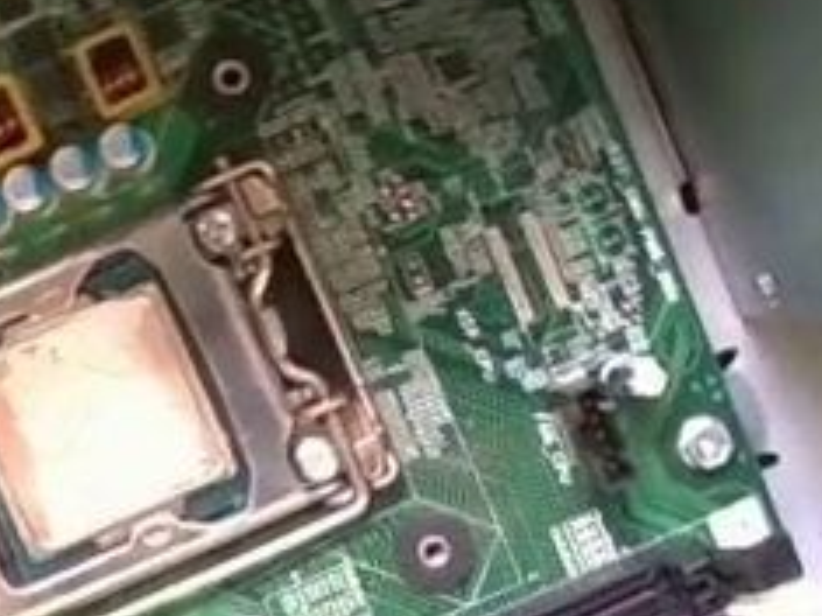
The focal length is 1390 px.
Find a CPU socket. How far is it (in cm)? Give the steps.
Location: (141, 421)
Edges: (32, 274), (190, 594)
Size in pixels = sqrt((190 - 32)**2 + (594 - 274)**2) = 357 px
Physical size ~ 5.1 cm
Depth = focal length * physical size / size in pixels = 1390 * 5.1 / 357 = 19.9 cm
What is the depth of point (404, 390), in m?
0.20
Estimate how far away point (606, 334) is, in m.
0.20
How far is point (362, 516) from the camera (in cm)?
20.4
